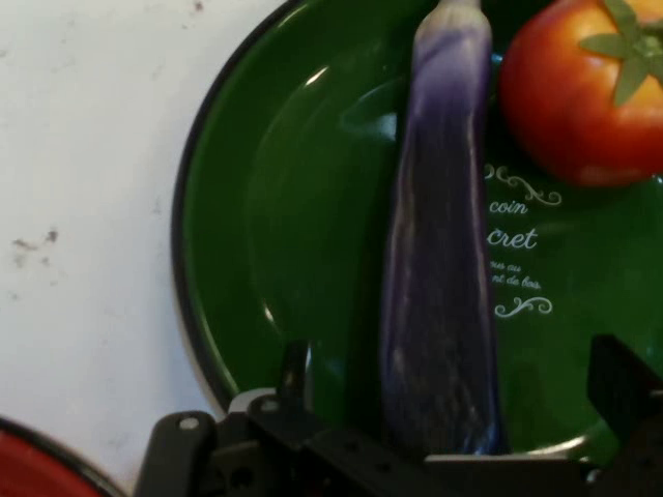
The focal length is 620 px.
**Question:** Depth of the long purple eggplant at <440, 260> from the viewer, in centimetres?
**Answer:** I'd estimate 20.7 cm.

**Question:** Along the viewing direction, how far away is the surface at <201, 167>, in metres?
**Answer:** 0.225 m, roughly.

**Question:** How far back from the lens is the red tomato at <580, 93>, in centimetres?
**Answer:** The depth is 20.7 cm.

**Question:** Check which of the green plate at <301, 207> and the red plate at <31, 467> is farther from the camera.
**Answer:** That would be the green plate.

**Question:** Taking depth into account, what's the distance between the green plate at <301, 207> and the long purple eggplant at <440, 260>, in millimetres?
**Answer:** Just about 66 mm.

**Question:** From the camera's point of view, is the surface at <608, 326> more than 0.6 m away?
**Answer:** no

